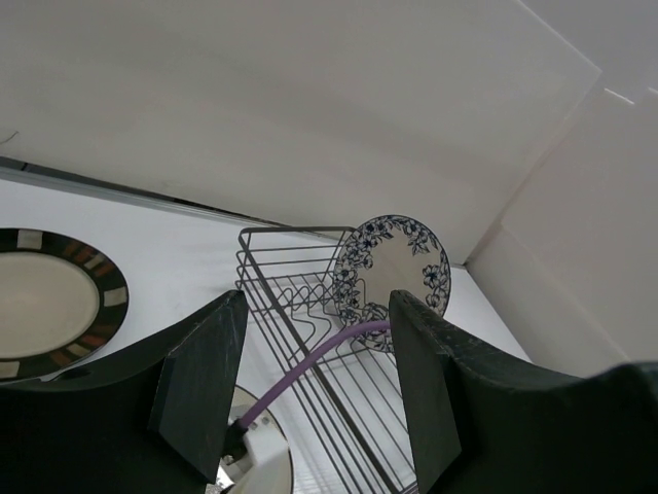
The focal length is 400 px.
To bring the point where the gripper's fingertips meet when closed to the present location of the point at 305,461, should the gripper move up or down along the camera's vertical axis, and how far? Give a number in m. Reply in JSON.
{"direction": "down", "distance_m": 0.230}

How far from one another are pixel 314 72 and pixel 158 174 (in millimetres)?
321

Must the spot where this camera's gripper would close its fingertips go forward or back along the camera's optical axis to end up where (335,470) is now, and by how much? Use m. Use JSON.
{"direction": "forward", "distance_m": 0.332}

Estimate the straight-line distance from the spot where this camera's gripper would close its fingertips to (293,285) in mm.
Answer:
565

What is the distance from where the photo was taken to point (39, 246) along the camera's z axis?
50.8 centimetres

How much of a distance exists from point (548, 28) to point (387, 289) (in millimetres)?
584

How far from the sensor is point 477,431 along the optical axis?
0.202 ft

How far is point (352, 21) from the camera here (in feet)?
2.087

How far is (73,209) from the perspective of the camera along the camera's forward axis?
0.605m

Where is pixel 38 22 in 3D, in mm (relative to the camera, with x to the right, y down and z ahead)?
(-382, -300, 520)

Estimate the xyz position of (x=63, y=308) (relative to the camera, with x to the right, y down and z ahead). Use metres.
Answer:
(-0.317, 0.065, 0.470)

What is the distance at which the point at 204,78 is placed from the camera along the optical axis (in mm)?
624

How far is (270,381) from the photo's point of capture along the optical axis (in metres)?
0.536

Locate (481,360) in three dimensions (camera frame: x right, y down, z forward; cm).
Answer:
(3.0, 2.2, 8.0)

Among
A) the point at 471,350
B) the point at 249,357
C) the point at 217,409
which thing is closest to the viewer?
the point at 471,350

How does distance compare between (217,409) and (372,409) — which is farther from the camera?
(372,409)

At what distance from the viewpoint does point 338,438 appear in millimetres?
516

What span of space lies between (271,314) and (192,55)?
16.13 inches

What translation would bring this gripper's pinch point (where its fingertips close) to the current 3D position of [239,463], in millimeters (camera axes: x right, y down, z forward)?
(-49, 108, 86)

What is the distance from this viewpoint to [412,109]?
772 mm

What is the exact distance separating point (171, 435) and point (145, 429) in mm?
12

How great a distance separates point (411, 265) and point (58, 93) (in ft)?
1.894

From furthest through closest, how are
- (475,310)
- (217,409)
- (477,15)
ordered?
(475,310), (477,15), (217,409)

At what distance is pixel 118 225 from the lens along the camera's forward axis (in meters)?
0.622

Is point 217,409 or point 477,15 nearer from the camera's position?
point 217,409

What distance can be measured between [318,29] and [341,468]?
0.631 metres

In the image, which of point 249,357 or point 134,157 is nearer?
point 249,357
